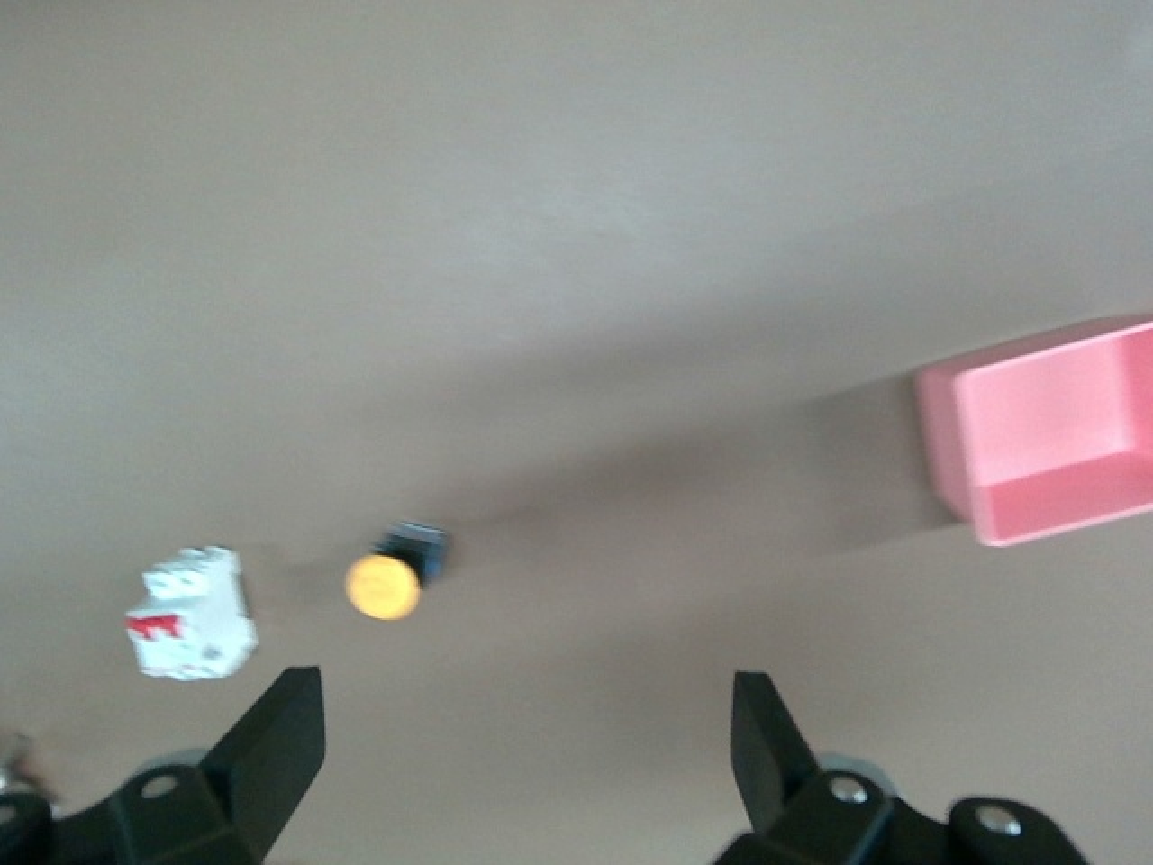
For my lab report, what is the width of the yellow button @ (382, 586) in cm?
4.4 cm

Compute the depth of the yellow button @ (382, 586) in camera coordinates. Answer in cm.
40.7 cm

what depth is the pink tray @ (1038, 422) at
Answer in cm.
46.2 cm

